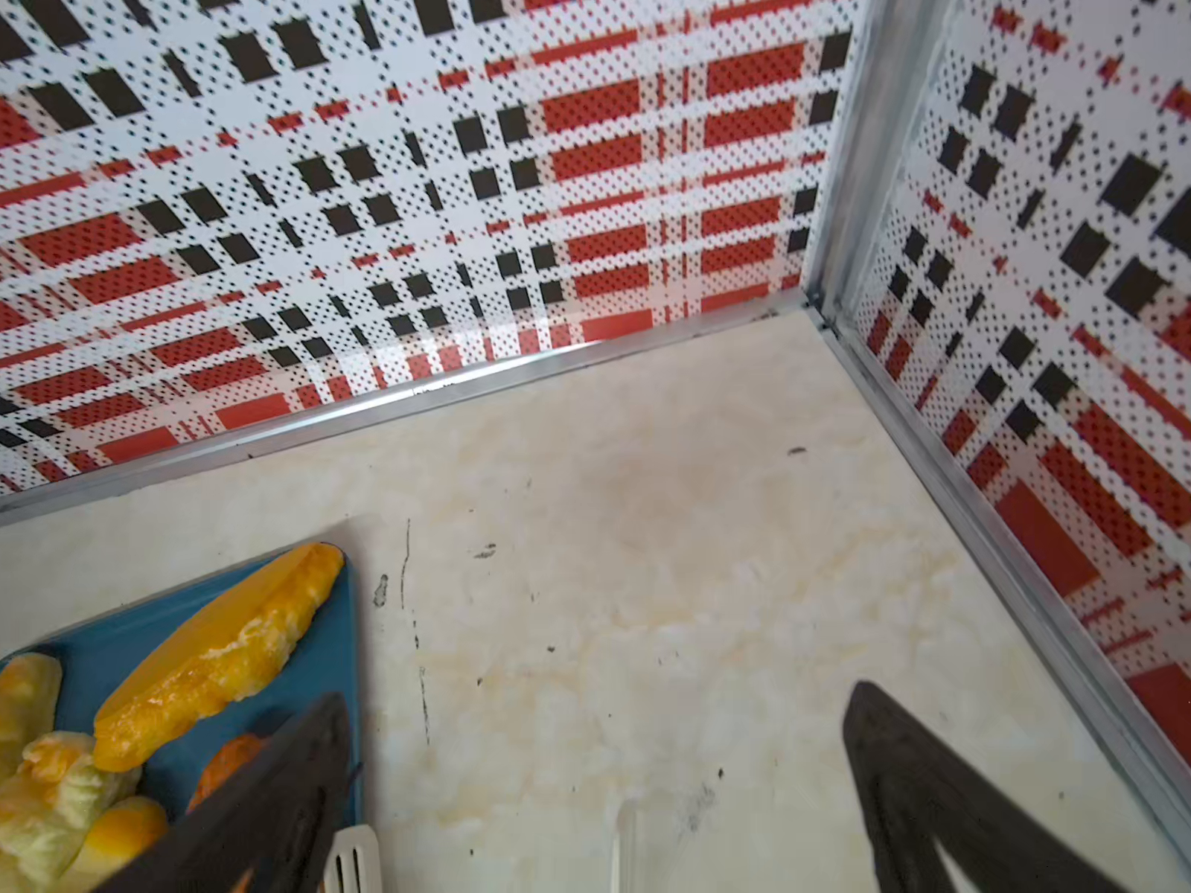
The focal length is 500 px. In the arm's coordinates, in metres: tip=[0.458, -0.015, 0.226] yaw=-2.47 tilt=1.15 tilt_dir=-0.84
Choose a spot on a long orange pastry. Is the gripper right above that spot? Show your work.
Long orange pastry: pixel (215, 657)
Going straight down, the gripper lands at: (641, 815)
Error right in the image: about -0.224 m
Error up in the image: about 0.066 m
Image right, in the arm's axes = (cos(yaw), sin(yaw)) = (cos(-2.47), sin(-2.47)) = (-0.783, -0.622)
Image up, in the arm's axes = (-sin(yaw), cos(yaw)) = (0.622, -0.783)
Move = error right * image right + error up * image up = -0.224 * (-0.783, -0.622) + 0.066 * (0.622, -0.783) = (0.216, 0.088) m
New position = tip + move = (0.458, -0.015) + (0.216, 0.088) = (0.674, 0.073) m
Distance to move = sqrt(0.216^2 + 0.088^2) = 0.233 m
Lined up (within 0.02 m)? 0.233 >= 0.02, so no
